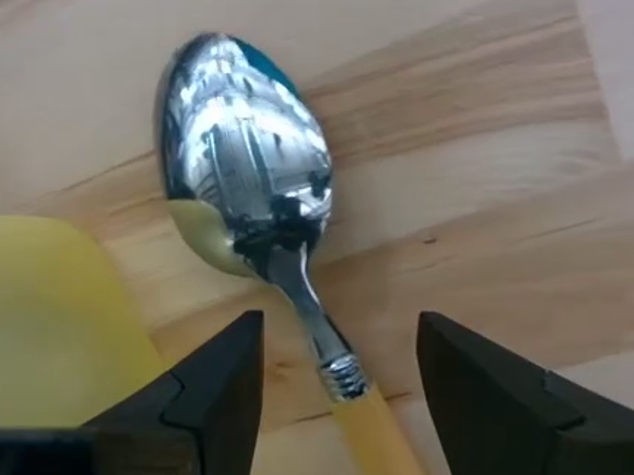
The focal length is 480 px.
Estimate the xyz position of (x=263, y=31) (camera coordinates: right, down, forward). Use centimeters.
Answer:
(-1.3, -5.0, 11.5)

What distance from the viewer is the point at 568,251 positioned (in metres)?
0.112

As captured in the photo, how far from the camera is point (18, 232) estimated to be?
4.59 inches

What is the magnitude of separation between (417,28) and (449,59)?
1.0 centimetres

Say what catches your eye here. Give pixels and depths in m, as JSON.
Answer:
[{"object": "orange-handled spoon", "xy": [248, 145], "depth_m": 0.106}]

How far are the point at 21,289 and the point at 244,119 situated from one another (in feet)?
0.211

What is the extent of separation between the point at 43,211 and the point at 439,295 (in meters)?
0.112

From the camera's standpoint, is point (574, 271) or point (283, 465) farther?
point (283, 465)

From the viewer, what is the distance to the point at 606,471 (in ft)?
0.167

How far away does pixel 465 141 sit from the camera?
11.1 cm

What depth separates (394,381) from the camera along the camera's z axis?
12.4cm

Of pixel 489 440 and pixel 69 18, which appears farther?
pixel 69 18

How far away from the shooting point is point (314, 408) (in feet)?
0.425

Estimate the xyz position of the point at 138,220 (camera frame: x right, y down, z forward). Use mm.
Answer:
(-49, -5, 129)

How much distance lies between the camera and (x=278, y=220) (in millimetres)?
107

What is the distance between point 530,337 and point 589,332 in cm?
1.3

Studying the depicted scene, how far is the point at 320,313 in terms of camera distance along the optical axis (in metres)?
0.114

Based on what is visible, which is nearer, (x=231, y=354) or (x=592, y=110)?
(x=231, y=354)
